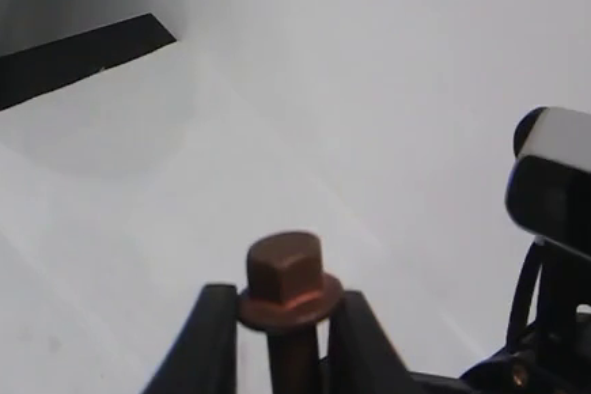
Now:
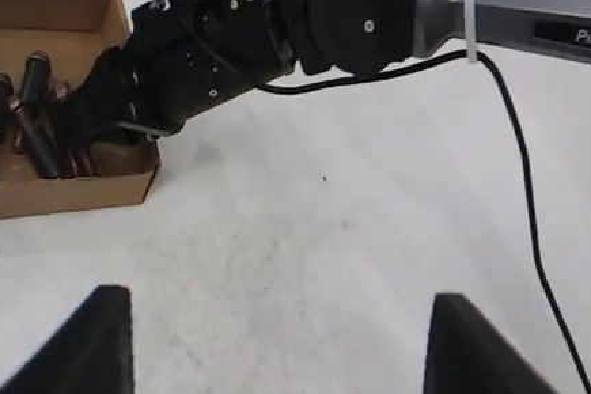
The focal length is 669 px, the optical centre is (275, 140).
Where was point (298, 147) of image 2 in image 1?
[136, 321]
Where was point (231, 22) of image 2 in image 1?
moved
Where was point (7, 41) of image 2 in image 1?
out of view
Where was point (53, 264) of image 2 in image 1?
out of view
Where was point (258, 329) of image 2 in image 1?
out of view
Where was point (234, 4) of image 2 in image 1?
moved
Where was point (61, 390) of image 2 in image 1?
on the gripper
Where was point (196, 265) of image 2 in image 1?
out of view
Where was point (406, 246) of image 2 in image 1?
out of view
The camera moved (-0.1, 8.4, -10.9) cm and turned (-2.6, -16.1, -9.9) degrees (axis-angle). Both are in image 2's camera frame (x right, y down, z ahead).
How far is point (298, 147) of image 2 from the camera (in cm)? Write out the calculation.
Same point in image 1: (136, 321)
Lens distortion: small
With the camera's turn undone = (136, 321) rotated by (2.6, 16.1, 9.9) degrees = (300, 275)
Shift in y = 275 − 147 = 128 px
Pixels from centre = 275 − 140 = 135 px
Depth = (focal length × move down − pixels from centre × move ahead) / shift = (669 × 8.4 − 135 × (-10.9)) / 128 = (5619.6 − (-1471.5)) / 128 = 7091.1 / 128 = 55.4 cm
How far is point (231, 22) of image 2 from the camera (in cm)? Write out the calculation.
Same point in image 1: it moved, so can't triangulate
Depth by eye ≈ 33.1 cm
